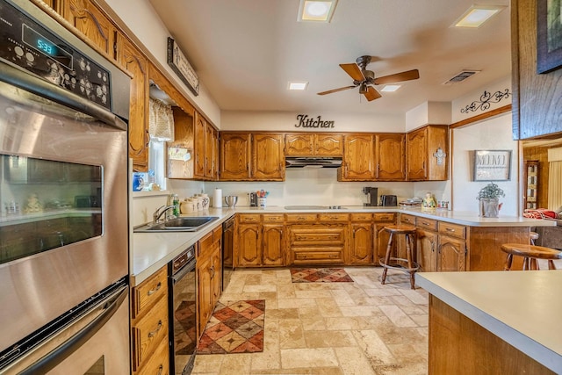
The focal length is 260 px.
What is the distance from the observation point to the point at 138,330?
3.51 feet

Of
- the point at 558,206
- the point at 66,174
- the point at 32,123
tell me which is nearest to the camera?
the point at 32,123

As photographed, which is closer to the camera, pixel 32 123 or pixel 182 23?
pixel 32 123

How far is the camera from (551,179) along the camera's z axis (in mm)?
7059

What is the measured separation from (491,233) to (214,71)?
11.1 feet

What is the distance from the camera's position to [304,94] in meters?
3.54

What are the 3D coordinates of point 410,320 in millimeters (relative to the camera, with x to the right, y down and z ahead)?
(1222, 1251, 2453)

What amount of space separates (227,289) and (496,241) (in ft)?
9.84

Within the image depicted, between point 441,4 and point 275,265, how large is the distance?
137 inches

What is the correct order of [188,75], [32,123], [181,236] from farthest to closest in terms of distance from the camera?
[188,75] > [181,236] > [32,123]

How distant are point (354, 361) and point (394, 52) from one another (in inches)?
104

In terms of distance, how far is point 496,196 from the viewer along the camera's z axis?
2836mm

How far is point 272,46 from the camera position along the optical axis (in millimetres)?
2352

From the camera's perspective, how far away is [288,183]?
15.2 ft

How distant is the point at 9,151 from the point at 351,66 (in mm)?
2296

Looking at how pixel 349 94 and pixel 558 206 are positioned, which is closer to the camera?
pixel 349 94

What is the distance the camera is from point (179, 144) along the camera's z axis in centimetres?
294

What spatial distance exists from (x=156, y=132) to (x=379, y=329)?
275 cm

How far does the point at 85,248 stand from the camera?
0.72m

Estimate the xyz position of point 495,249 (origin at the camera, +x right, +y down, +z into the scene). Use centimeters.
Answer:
(221, 64, 268)

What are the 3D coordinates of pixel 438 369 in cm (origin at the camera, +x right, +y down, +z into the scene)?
(57, 66, 94)

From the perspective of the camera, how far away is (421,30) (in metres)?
2.11
